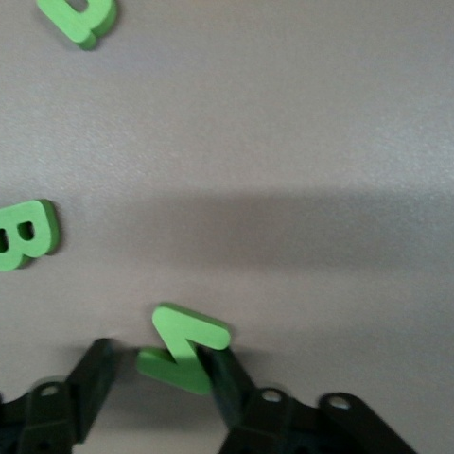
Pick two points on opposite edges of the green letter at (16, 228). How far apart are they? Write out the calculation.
Physical size ≈ 2.3 cm
Opposite edges: (10, 206), (25, 262)
Apparent size = √((25 − 10)² + (262 − 206)²) = 58 px
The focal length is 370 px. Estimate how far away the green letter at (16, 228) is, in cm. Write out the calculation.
Distance = focal length × physical size / apparent size = 370 × 2.3 / 58 = 14.7 cm
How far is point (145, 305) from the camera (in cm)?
15.2
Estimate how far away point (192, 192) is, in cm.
14.6
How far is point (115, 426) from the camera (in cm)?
15.8
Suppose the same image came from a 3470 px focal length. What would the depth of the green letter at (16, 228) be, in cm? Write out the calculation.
Distance = focal length × physical size / apparent size = 3470 × 2.3 / 58 = 137.6 cm
